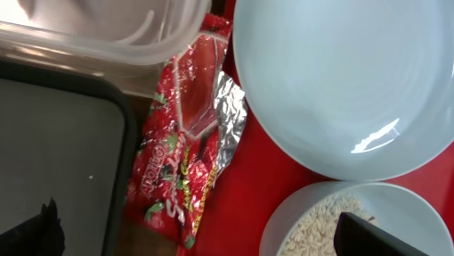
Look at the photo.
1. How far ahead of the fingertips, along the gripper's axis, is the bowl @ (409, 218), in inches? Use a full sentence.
The approach depth from the fingertips to the bowl @ (409, 218) is about 2.7 in.
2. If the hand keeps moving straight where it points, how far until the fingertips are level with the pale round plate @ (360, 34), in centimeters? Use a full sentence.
The remaining forward travel before the fingers are even with the pale round plate @ (360, 34) is 14.4 cm.
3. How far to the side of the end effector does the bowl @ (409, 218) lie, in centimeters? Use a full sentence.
The lateral move that lines the hand up with the bowl @ (409, 218) is 13.7 cm right.
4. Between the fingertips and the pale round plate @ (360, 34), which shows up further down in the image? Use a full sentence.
The fingertips are further down in the image.
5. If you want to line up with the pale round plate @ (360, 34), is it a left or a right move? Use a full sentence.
Horizontally, the pale round plate @ (360, 34) is offset from the gripper to the right.
